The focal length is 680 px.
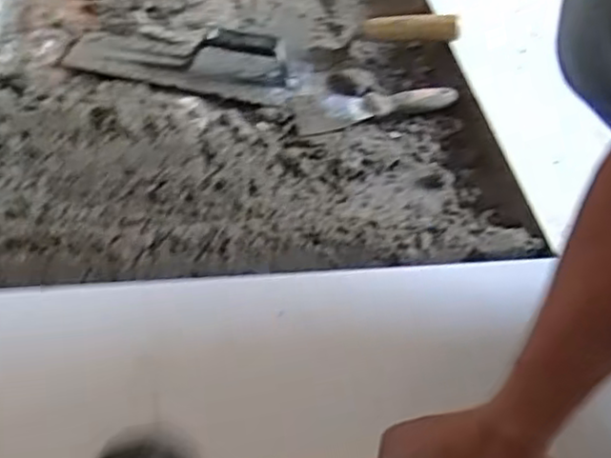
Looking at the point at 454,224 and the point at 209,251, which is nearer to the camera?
the point at 209,251

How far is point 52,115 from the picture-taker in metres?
0.708

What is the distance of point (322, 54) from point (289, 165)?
26.5 centimetres

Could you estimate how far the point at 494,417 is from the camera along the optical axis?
38.9 centimetres

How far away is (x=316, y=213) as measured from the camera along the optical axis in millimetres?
692

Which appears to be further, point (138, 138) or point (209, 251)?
point (138, 138)

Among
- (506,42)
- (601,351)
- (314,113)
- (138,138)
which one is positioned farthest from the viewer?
(506,42)

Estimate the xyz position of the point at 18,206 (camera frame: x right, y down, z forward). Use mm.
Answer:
(-274, -23, 642)

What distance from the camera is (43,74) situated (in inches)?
32.35

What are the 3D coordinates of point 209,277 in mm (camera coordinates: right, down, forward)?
(-83, 41, 587)

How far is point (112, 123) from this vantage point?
0.705m

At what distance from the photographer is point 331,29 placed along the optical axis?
0.971m

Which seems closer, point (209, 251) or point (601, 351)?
point (601, 351)

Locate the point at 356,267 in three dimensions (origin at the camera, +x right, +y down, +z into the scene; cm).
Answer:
(4.6, 3.4, 62.7)

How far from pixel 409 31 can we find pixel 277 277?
0.447m

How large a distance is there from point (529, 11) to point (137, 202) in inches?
24.35

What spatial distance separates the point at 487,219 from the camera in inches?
28.07

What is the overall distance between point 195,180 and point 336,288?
0.645ft

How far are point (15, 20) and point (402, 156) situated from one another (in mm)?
573

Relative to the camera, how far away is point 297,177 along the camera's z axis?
2.351 ft

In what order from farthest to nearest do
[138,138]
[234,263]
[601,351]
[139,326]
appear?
[138,138] → [234,263] → [139,326] → [601,351]

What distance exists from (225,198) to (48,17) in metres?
0.457

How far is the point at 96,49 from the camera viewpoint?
860 mm
